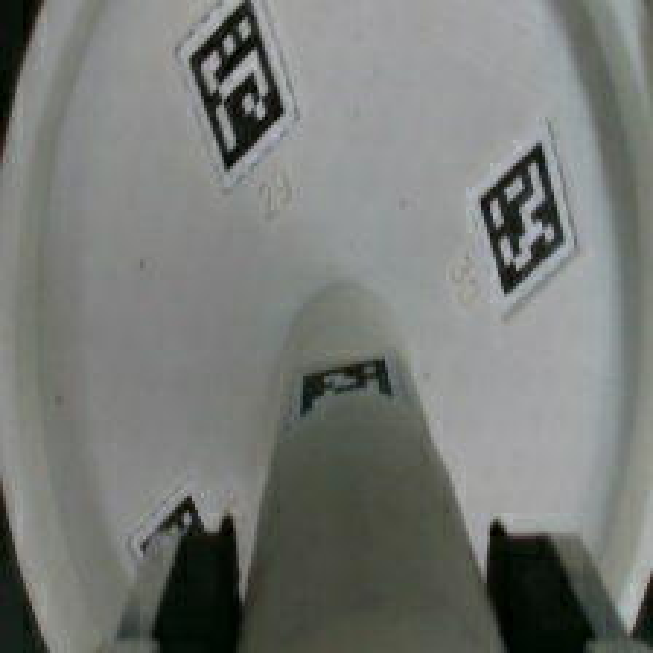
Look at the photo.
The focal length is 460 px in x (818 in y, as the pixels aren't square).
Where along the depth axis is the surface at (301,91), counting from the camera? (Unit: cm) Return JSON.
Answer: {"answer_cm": 13.4}
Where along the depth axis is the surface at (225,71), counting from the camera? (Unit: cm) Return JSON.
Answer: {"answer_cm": 13.2}
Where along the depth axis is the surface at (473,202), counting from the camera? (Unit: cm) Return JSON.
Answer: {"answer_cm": 14.1}
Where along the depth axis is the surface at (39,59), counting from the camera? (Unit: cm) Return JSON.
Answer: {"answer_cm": 11.7}
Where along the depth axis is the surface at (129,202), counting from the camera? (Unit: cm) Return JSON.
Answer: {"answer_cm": 13.7}
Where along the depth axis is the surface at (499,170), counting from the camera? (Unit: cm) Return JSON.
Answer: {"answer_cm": 14.0}
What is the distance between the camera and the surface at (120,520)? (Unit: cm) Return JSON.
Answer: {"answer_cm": 15.1}
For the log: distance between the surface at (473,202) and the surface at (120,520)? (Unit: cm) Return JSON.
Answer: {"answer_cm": 12.7}
